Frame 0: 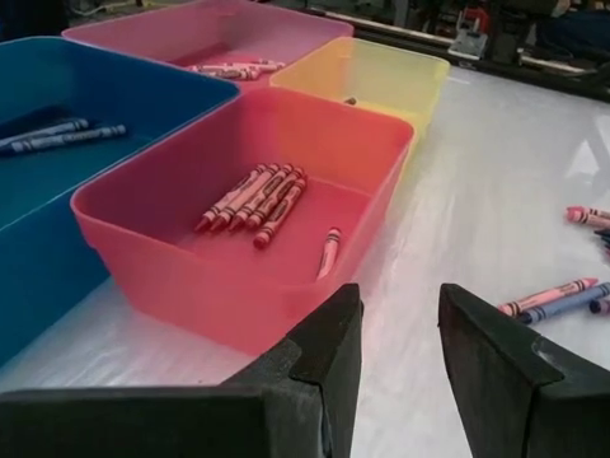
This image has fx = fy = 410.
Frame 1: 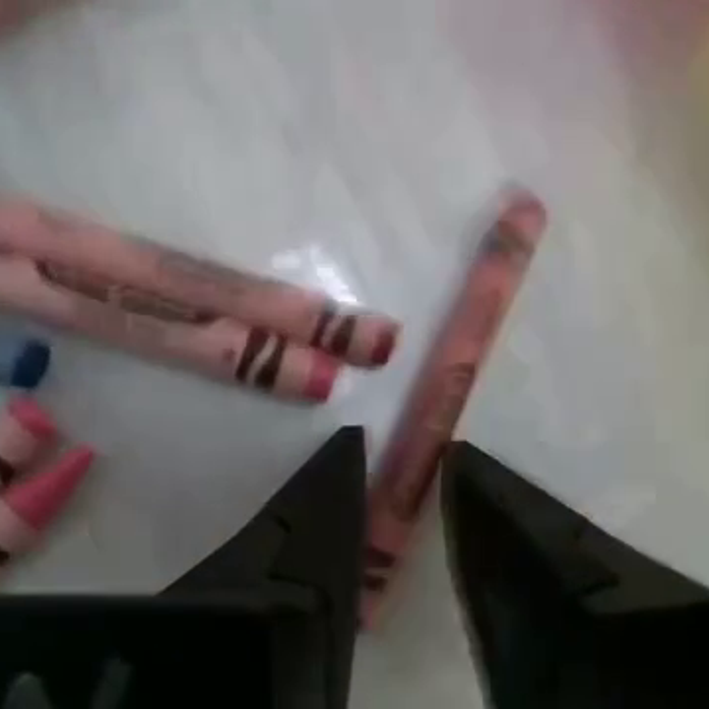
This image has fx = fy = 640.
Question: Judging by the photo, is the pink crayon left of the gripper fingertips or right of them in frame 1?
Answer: Left.

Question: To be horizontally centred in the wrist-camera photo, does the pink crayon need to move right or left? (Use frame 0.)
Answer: Left.

